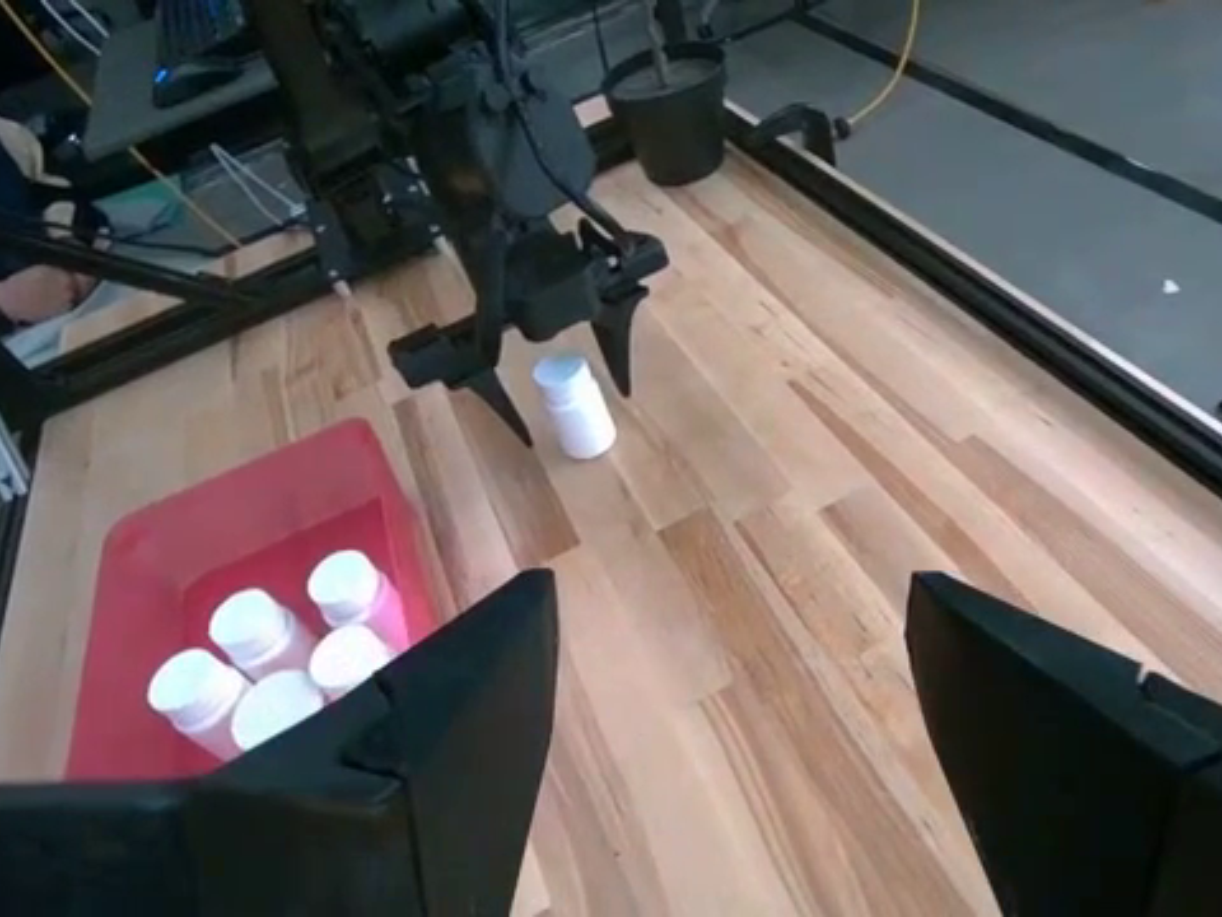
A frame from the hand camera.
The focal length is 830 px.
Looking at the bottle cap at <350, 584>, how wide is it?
42mm
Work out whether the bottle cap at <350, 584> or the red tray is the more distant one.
The red tray
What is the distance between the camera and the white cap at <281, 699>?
411mm
